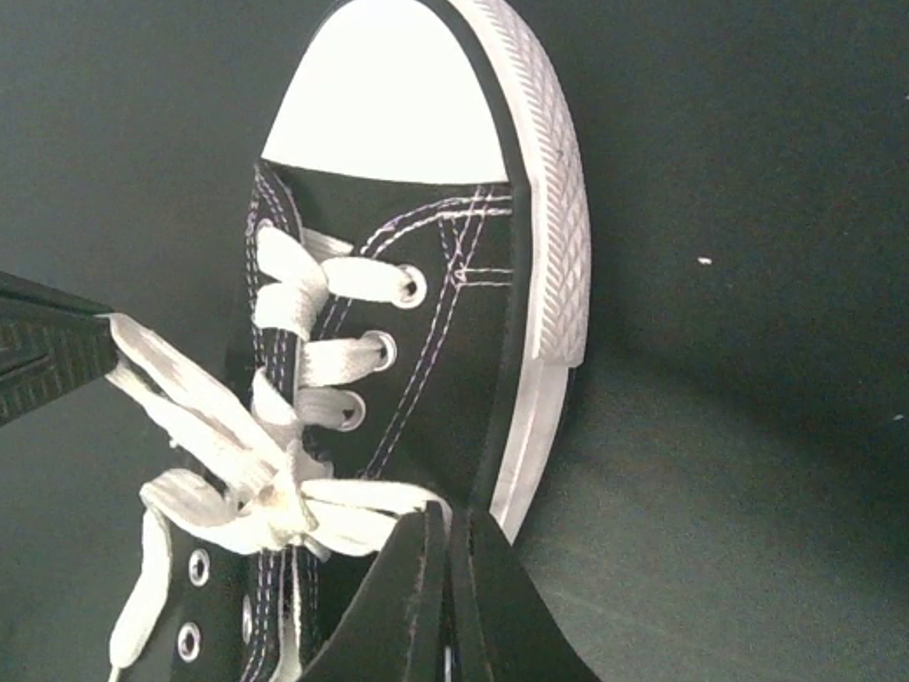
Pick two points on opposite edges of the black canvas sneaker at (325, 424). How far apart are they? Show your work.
Actual size: about 16.7 cm
Endpoints: (176, 662), (551, 67)
Size in pixels = sqrt((551 - 176)^2 + (662 - 67)^2) = 703 px
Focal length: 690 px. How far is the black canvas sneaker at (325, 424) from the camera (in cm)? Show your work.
Depth = focal length * actual size / size in pixels = 690 * 16.7 / 703 = 16.4 cm
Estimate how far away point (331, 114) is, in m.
0.160
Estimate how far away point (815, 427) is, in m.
0.134
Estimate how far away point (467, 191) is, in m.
0.143
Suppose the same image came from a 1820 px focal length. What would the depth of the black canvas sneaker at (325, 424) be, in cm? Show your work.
Depth = focal length * actual size / size in pixels = 1820 * 16.7 / 703 = 43.2 cm
